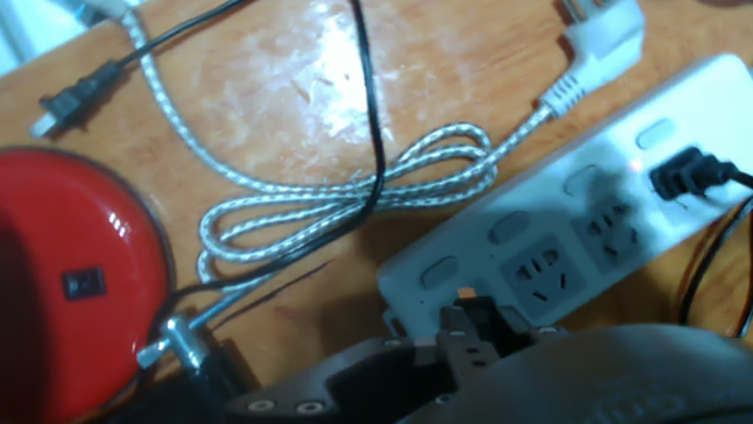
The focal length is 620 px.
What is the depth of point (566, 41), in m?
0.33
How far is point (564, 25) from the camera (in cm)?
33.3
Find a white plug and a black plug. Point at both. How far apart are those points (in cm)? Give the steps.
White plug: pixel (606, 33), depth: about 30.2 cm
Black plug: pixel (695, 171), depth: about 29.0 cm
Difference in the image plane: about 7.7 cm
Depth difference = 30.2 - 29.0 = 1.2 cm
Distance = sqrt(difference in the image plane^2 + depth difference^2) = sqrt(7.7^2 + 1.2^2) = 7.8 cm
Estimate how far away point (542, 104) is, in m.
0.32
